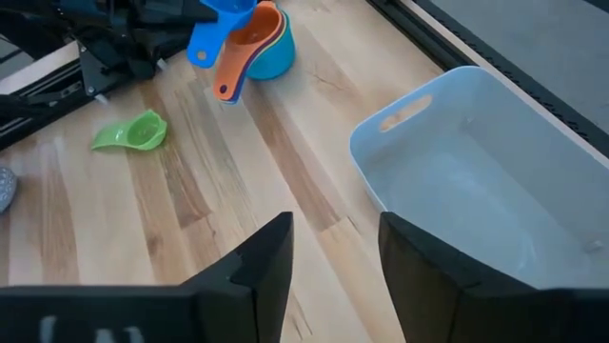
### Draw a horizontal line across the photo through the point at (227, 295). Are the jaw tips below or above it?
Above.

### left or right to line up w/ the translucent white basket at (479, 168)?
Right.

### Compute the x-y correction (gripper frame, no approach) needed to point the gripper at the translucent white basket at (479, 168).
Right 0.159 m, then down 0.046 m.

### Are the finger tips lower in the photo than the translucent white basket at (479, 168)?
Yes.

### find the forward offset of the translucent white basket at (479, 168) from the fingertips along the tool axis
0.191 m.

